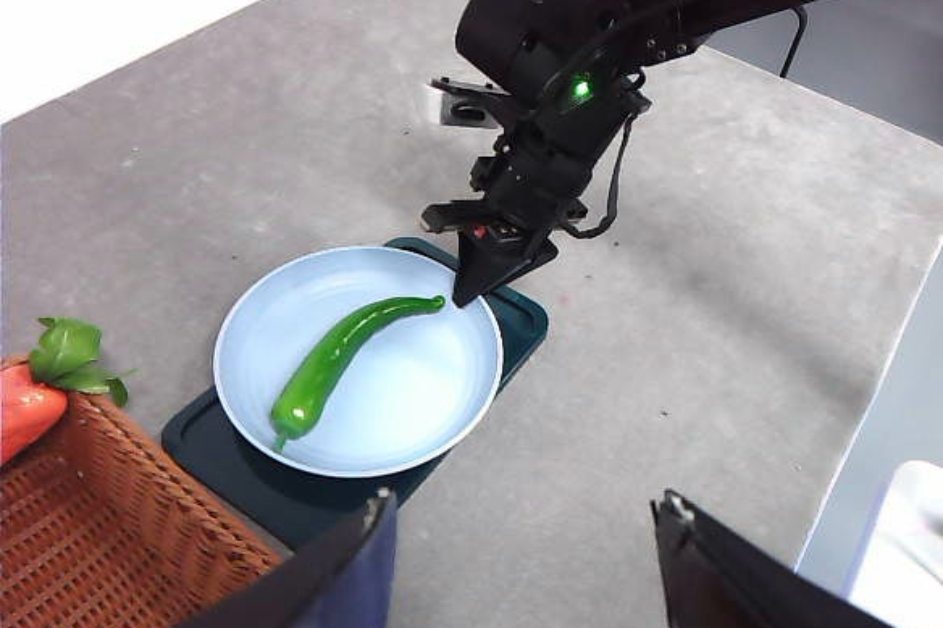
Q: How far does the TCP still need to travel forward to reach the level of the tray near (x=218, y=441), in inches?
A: 13.2 inches.
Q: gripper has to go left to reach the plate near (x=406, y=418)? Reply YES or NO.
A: YES
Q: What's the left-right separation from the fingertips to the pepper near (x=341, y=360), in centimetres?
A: I'd say 13.6 centimetres left.
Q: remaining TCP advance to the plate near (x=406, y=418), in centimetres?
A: 36.3 centimetres in the pointing direction.
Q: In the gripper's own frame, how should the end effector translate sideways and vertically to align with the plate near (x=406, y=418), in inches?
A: It's 3.4 inches left and 5.7 inches down in the gripper's frame.
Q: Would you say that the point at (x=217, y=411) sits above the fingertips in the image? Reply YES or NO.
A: YES.
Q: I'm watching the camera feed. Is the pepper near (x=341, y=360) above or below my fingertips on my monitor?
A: The pepper near (x=341, y=360) appears above the fingertips in the photo.
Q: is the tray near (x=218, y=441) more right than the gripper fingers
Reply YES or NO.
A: NO
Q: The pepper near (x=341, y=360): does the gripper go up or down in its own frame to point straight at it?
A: The gripper should go down.
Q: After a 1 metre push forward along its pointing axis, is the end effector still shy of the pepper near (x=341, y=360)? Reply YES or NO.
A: NO
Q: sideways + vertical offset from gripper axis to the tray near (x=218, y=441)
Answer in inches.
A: Aligning the claw with the tray near (x=218, y=441) in the gripper's own frame takes 8.3 inches left and 5.9 inches down.
